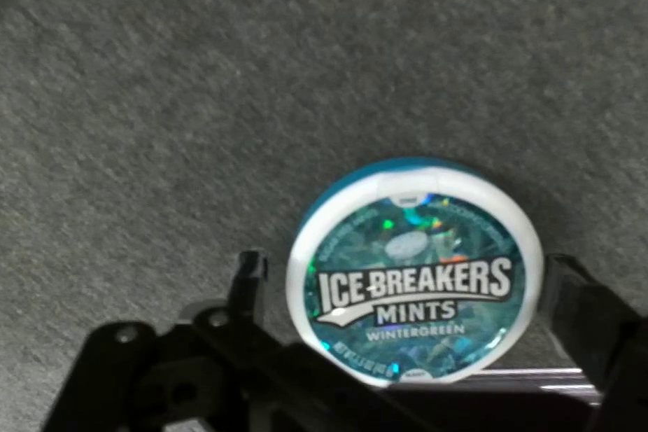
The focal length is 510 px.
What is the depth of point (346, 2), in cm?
13.9
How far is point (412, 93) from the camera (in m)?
0.149
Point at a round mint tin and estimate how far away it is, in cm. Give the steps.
Location: (413, 281)
Edge pixels: (312, 207), (515, 340)
Apparent size = √((515 - 312)² + (340 - 207)²) = 243 px
True size ≈ 7.8 cm
Depth = focal length × true size / apparent size = 510 × 7.8 / 243 = 16.4 cm
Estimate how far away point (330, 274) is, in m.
0.155
